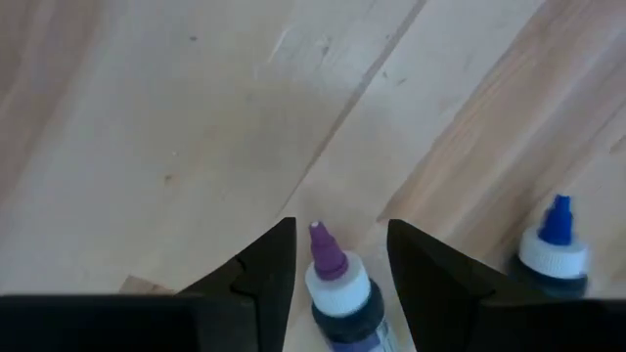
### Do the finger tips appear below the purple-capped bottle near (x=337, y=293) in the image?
no

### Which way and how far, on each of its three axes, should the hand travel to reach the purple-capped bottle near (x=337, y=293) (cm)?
left by 0.0, down by 3.8 and forward by 1.4

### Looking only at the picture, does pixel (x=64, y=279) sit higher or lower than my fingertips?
lower

